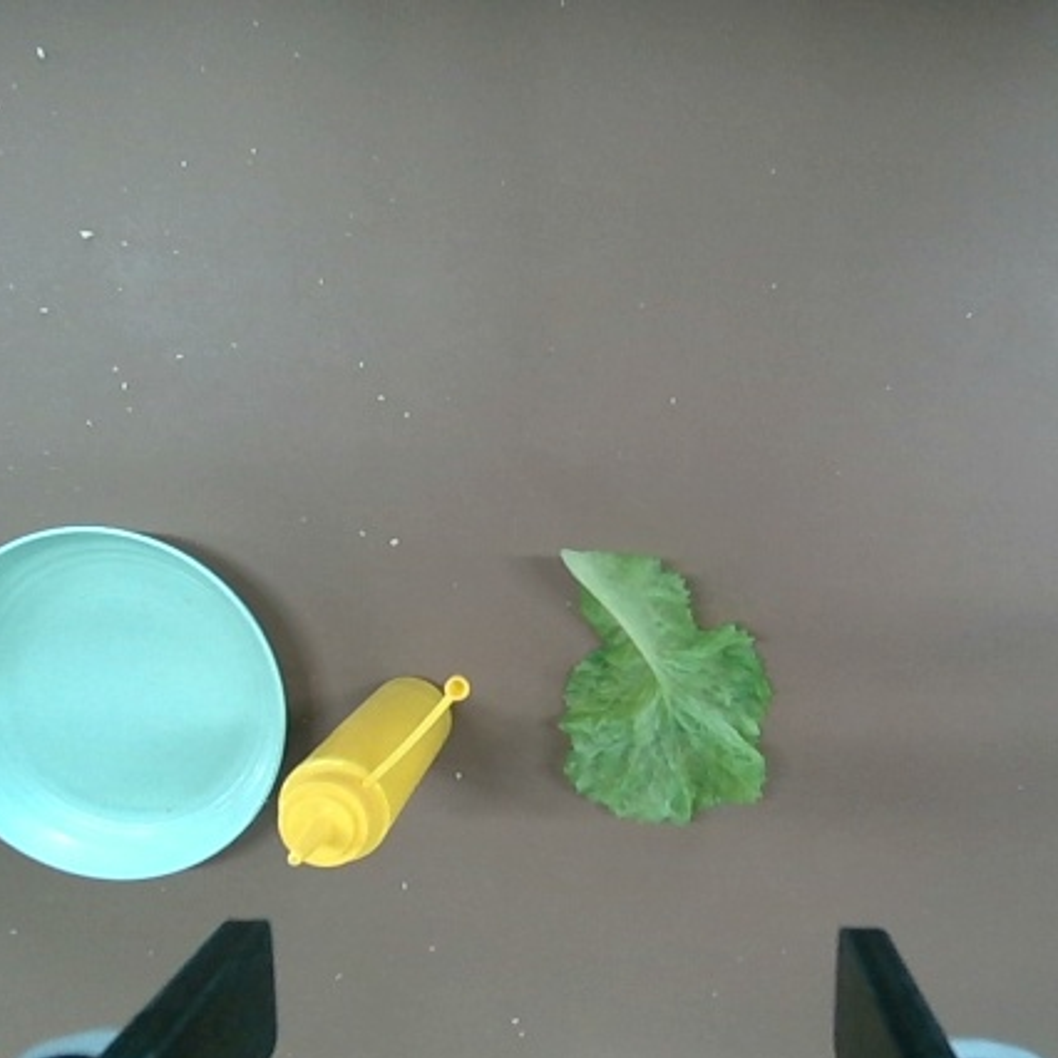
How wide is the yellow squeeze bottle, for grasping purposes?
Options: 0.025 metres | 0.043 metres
0.043 metres
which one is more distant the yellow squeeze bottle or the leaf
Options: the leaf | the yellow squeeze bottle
the leaf
